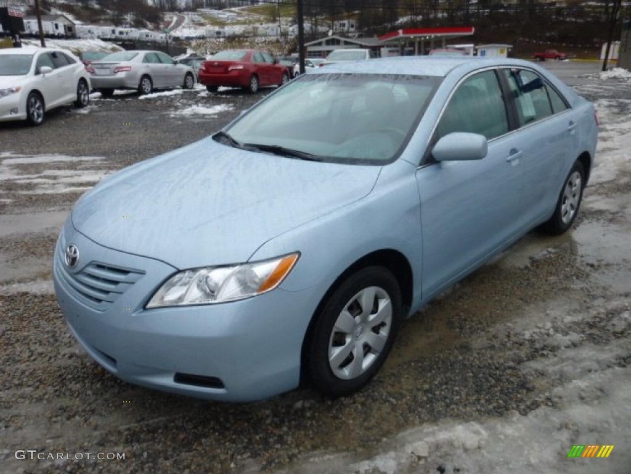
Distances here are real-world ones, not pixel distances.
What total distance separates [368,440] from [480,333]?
3.92ft

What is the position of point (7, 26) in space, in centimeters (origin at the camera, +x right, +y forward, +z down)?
(-1413, 2448, -964)

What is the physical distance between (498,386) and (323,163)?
57.5 inches

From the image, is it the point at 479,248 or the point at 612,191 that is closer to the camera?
the point at 479,248

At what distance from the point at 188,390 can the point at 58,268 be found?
0.99m

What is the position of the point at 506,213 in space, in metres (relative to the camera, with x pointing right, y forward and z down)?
(1.27, 3.54, -0.15)

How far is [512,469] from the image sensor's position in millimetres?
2191

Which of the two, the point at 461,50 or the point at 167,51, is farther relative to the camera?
the point at 167,51

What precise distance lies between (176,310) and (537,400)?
1.78m

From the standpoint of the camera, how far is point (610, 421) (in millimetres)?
2459

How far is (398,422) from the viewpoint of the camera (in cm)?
249

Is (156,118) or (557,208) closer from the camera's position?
(557,208)

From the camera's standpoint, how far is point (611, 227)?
4.94 metres

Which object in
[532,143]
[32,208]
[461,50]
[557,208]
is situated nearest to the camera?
[532,143]

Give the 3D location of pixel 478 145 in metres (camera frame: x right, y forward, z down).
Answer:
(0.84, 2.74, -0.47)

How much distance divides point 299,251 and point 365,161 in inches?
33.0

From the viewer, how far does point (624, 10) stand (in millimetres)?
73750

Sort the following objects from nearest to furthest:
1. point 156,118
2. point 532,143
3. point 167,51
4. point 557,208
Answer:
point 532,143 < point 557,208 < point 156,118 < point 167,51

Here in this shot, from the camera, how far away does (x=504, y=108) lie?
11.9 ft

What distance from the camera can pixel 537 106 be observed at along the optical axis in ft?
13.1

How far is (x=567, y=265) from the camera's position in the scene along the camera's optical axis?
164 inches

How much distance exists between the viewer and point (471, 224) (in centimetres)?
317

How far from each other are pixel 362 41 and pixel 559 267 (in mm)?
80368
